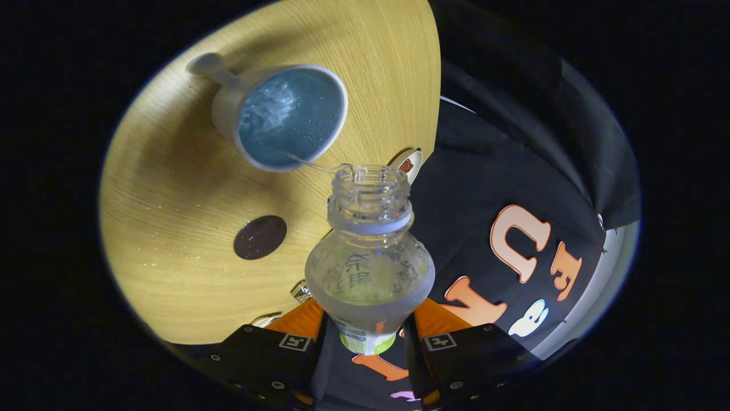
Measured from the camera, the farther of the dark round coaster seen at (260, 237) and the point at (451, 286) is the point at (451, 286).
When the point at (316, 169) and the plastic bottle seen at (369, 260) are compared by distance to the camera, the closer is the plastic bottle seen at (369, 260).
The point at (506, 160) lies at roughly 0.681 m from the camera.
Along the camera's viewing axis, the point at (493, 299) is 0.497 m out.
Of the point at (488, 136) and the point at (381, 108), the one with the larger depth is the point at (488, 136).
